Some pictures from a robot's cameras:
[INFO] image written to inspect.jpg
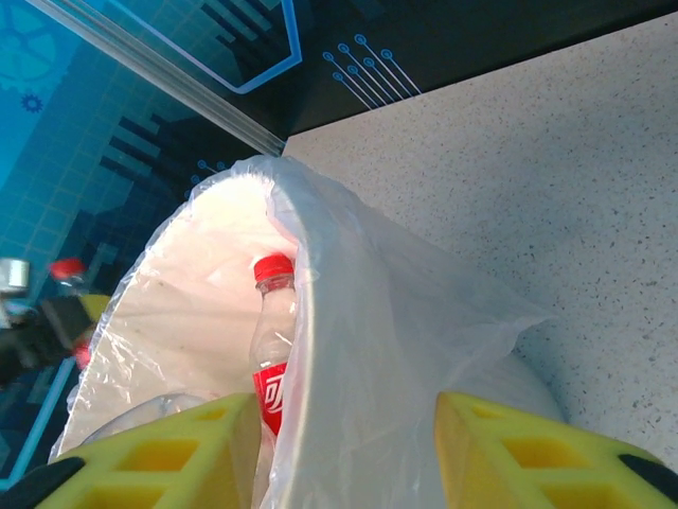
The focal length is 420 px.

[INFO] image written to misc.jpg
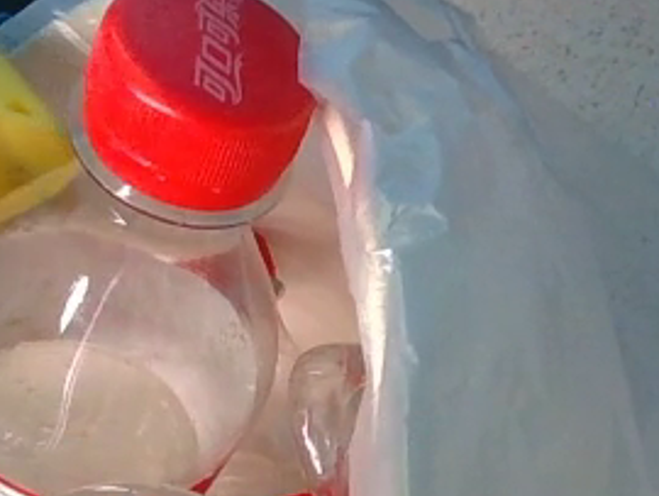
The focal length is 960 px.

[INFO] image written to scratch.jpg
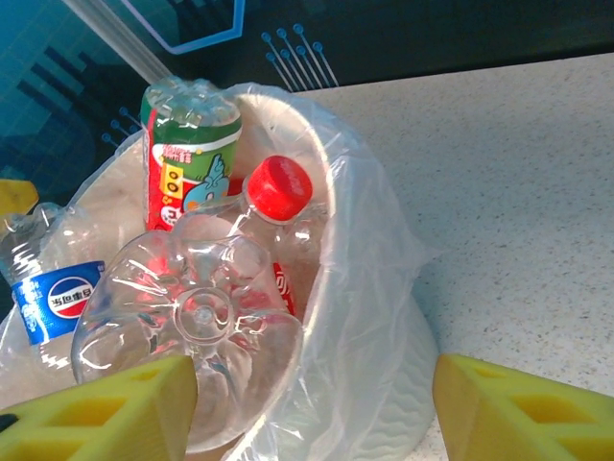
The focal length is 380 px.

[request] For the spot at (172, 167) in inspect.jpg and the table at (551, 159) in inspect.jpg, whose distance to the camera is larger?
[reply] It's the spot at (172, 167) in inspect.jpg.
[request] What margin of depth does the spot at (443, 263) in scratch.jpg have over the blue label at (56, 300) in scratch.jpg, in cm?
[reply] The spot at (443, 263) in scratch.jpg is farther by 19.6 cm.
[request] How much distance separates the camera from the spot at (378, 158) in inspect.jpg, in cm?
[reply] Estimated at 65.6 cm.
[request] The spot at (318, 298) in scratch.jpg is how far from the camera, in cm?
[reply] Close to 14.0 cm.
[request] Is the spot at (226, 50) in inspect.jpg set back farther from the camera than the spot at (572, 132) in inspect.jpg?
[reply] Yep.
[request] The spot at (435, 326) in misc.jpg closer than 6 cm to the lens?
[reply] Nope.
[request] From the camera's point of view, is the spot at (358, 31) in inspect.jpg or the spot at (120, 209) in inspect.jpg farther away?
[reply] The spot at (120, 209) in inspect.jpg, I'd say.
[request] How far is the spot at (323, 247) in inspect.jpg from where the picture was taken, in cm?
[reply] That's 14.9 cm.
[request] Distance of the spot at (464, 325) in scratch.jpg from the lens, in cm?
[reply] Looks like 39.8 cm.
